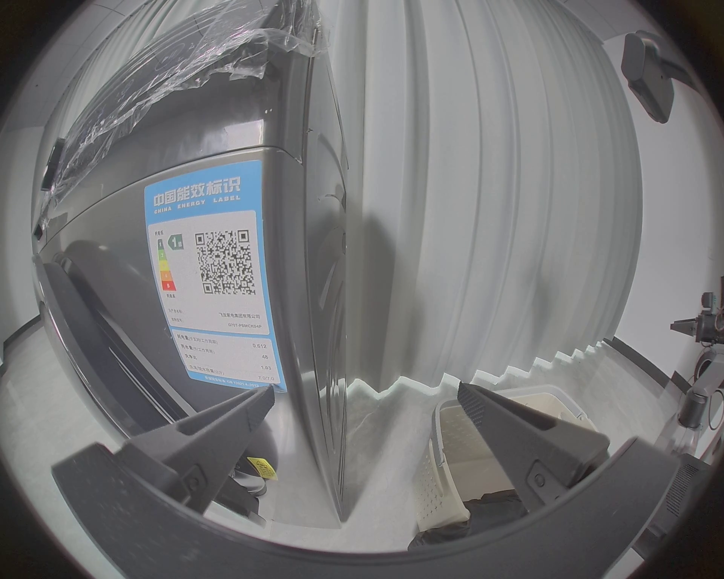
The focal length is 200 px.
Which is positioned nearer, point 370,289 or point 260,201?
point 260,201

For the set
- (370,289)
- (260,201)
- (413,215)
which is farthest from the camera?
(370,289)

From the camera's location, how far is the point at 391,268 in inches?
24.01

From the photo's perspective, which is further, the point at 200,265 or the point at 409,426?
the point at 409,426

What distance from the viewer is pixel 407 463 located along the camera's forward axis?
494 mm

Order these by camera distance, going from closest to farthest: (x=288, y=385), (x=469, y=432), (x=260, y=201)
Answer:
(x=260, y=201), (x=288, y=385), (x=469, y=432)

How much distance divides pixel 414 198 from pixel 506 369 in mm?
995

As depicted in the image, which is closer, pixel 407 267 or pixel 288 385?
pixel 288 385

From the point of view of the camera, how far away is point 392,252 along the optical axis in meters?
0.596

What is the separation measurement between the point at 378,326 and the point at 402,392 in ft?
1.188

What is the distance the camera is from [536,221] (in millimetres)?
597

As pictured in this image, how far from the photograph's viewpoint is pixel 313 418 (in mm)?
118

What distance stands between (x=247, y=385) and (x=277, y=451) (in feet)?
0.258

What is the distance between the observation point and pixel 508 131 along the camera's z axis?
471mm

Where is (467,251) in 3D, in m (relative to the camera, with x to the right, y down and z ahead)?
(0.354, -0.123, 0.602)

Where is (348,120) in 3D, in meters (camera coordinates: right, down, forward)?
(-0.037, -0.504, 0.476)

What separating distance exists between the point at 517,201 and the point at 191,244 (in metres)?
0.884

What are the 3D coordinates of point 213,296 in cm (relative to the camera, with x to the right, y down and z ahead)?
(-6.5, 0.4, 7.4)

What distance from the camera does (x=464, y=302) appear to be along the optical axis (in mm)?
744

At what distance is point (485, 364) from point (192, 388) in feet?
3.552

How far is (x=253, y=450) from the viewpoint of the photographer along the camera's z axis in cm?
12.1

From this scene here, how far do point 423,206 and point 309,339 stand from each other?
2.100 ft

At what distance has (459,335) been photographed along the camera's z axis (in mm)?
783
